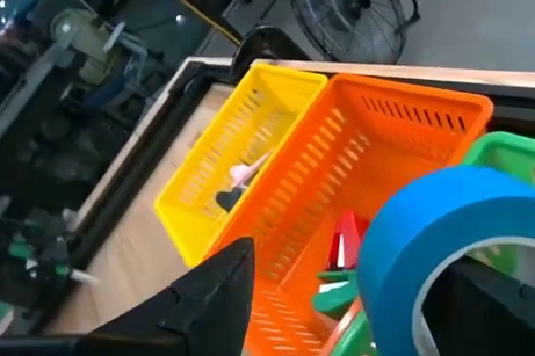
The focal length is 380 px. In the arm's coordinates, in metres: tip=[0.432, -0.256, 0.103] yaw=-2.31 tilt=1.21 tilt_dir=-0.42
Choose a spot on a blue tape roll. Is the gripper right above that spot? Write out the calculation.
Blue tape roll: pixel (467, 209)
Where the gripper would land: (461, 334)
Error right in the image ~ 0.038 m
Error up in the image ~ -0.010 m (as if seen from straight overhead; perspective puts the point's pixel above the landing spot)
Image right, in the arm's axes = (cos(yaw), sin(yaw)) = (cos(-2.31), sin(-2.31)) = (-0.674, -0.739)
Image up, in the arm's axes = (-sin(yaw), cos(yaw)) = (0.739, -0.674)
Move = error right * image right + error up * image up = 0.038 * (-0.674, -0.739) + (-0.010) * (0.739, -0.674) = (-0.033, -0.021) m
New position = tip + move = (0.432, -0.256) + (-0.033, -0.021) = (0.399, -0.277) m
Distance to move = sqrt((-0.033)**2 + (-0.021)**2) = 0.039 m
Lined up (within 0.02 m)? 0.039 >= 0.02, so no
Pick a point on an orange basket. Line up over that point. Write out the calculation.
Orange basket: pixel (382, 130)
Where the gripper would land: (461, 334)
Error right in the image ~ -0.012 m
Error up in the image ~ 0.133 m
Image right, in the arm's axes = (cos(yaw), sin(yaw)) = (cos(-2.31), sin(-2.31)) = (-0.674, -0.739)
Image up, in the arm's axes = (-sin(yaw), cos(yaw)) = (0.739, -0.674)
Move = error right * image right + error up * image up = -0.012 * (-0.674, -0.739) + 0.133 * (0.739, -0.674) = (0.106, -0.081) m
New position = tip + move = (0.432, -0.256) + (0.106, -0.081) = (0.538, -0.337) m
Distance to move = sqrt(0.106**2 + (-0.081)**2) = 0.133 m
Lined up already (within 0.02 m)? 0.133 >= 0.02, so no
